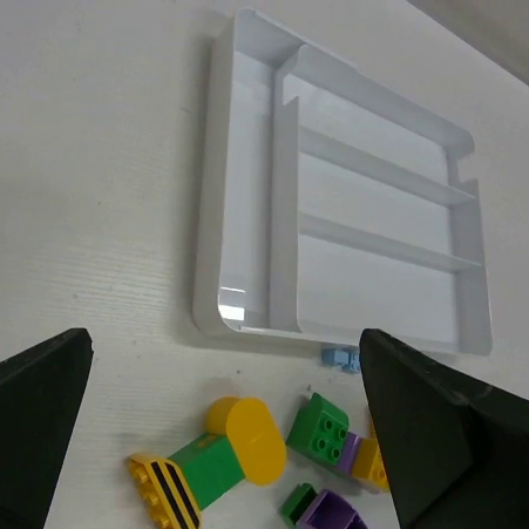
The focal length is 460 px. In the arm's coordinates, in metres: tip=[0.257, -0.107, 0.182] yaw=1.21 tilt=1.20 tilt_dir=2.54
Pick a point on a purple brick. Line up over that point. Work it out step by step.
Purple brick: at (352, 445)
Going straight down, the gripper lands at: (98, 370)
Error right in the image ≈ 0.198 m
Error up in the image ≈ -0.056 m
Image right, in the arm's axes = (cos(yaw), sin(yaw)) = (cos(1.21), sin(1.21)) = (0.353, 0.936)
Image up, in the arm's axes = (-sin(yaw), cos(yaw)) = (-0.936, 0.353)
Move = error right * image right + error up * image up = 0.198 * (0.353, 0.936) + (-0.056) * (-0.936, 0.353) = (0.122, 0.166) m
Goal = tip + move = (0.257, -0.107) + (0.122, 0.166) = (0.379, 0.059) m
Distance to move = sqrt(0.122^2 + 0.166^2) = 0.206 m
Already lined up (within 0.02 m)? 0.206 >= 0.02, so no
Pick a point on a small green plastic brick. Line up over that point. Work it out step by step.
Small green plastic brick: at (318, 434)
Going straight down, the gripper lands at: (98, 370)
Error right in the image ≈ 0.163 m
Error up in the image ≈ -0.046 m
Image right, in the arm's axes = (cos(yaw), sin(yaw)) = (cos(1.21), sin(1.21)) = (0.353, 0.936)
Image up, in the arm's axes = (-sin(yaw), cos(yaw)) = (-0.936, 0.353)
Move = error right * image right + error up * image up = 0.163 * (0.353, 0.936) + (-0.046) * (-0.936, 0.353) = (0.101, 0.136) m
Goal = tip + move = (0.257, -0.107) + (0.101, 0.136) = (0.358, 0.029) m
Distance to move = sqrt(0.101^2 + 0.136^2) = 0.169 m
Already lined up (within 0.02 m)? 0.169 >= 0.02, so no
